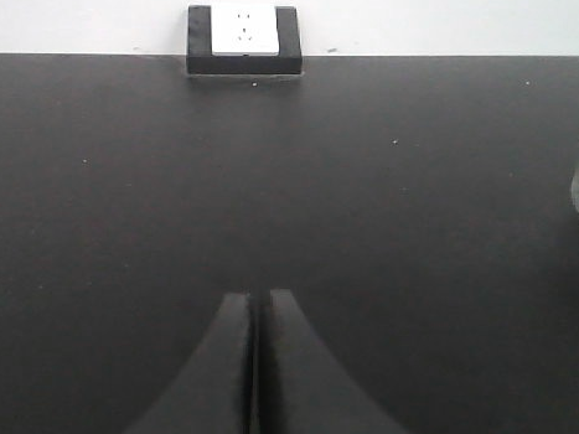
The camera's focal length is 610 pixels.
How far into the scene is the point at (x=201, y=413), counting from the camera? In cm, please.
Maybe 7.6cm.
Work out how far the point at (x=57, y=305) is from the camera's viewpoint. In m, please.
Roughly 0.360m.
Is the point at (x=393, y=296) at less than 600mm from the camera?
Yep
